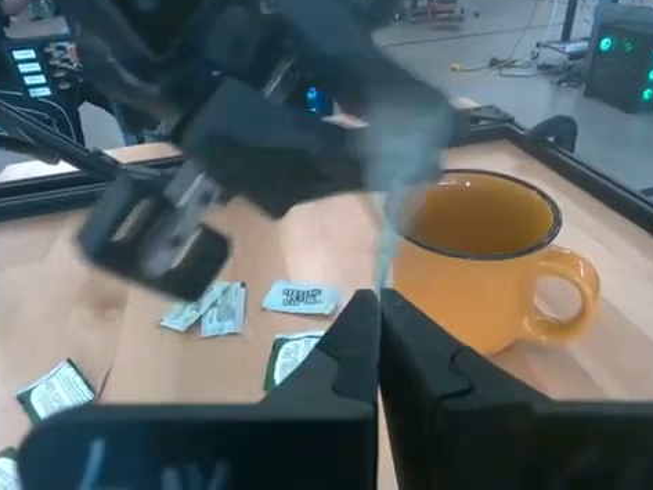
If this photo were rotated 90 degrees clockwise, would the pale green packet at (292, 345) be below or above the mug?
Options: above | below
above
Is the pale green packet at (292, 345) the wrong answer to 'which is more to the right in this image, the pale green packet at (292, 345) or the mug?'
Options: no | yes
yes
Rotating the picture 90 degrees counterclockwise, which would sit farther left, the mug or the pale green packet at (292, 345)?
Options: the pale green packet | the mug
the mug
